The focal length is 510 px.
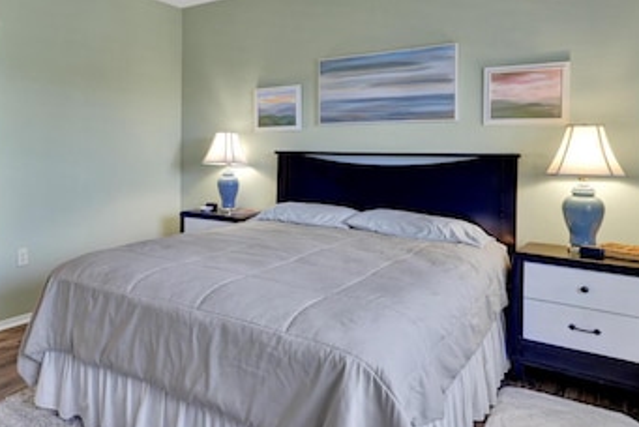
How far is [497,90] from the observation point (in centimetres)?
331

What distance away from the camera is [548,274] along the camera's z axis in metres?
2.91

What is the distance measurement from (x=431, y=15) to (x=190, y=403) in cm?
281

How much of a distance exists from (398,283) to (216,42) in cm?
306

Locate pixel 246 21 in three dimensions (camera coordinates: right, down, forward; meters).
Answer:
(-0.62, -1.62, 4.13)

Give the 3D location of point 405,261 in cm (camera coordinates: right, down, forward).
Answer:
(36, 20, 250)

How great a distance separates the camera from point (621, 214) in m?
3.15

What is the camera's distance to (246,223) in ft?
11.2

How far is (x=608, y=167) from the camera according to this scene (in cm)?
288

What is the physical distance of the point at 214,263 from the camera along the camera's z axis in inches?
86.6

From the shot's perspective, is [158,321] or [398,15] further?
[398,15]

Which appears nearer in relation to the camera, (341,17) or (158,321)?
(158,321)

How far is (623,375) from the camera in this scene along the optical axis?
2.81 m

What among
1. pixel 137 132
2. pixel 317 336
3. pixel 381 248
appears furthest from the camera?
pixel 137 132

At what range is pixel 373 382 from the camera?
1.52 m

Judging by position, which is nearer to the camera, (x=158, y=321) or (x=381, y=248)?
(x=158, y=321)

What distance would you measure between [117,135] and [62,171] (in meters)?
0.58

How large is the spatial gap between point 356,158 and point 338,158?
0.47ft

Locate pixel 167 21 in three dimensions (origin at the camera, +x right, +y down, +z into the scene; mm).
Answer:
(-1362, -1729, 4290)

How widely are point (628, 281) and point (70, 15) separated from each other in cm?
368

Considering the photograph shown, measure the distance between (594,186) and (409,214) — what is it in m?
0.97

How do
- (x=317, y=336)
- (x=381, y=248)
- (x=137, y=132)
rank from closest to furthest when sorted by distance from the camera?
(x=317, y=336) → (x=381, y=248) → (x=137, y=132)

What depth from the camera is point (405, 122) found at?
11.9 ft
